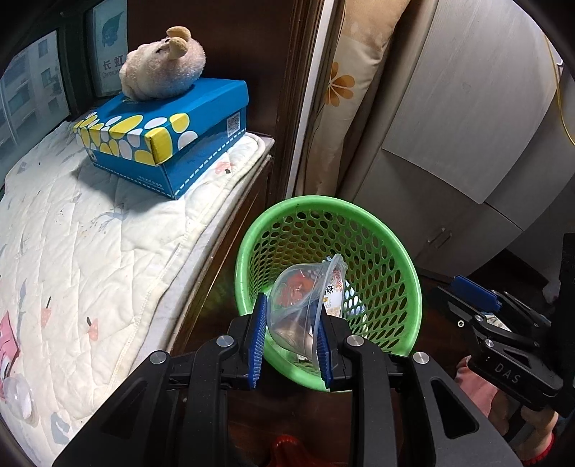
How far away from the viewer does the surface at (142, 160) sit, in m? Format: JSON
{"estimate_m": 0.162}
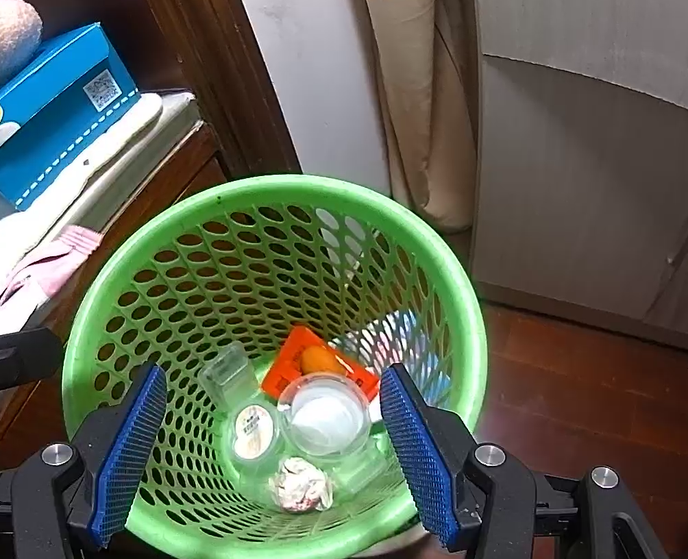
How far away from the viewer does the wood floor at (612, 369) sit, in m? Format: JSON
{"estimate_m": 0.669}
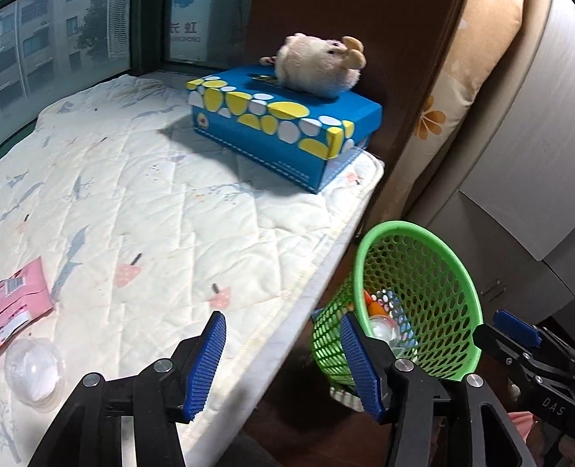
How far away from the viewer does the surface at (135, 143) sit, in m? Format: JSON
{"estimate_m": 0.323}
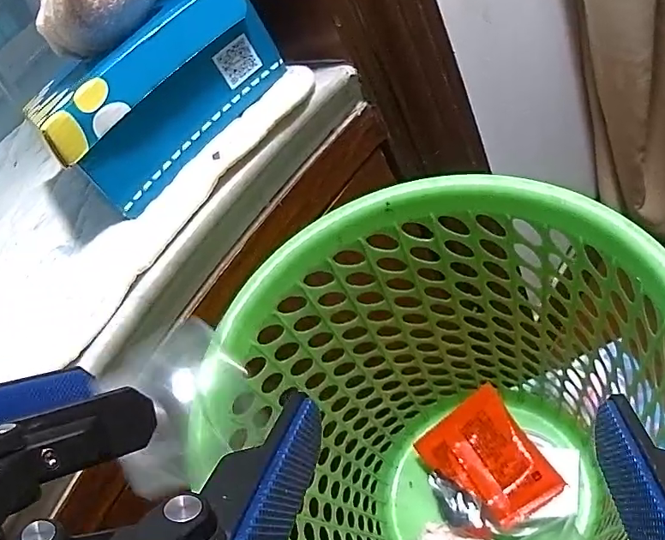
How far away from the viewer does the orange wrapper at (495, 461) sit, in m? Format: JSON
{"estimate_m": 0.391}
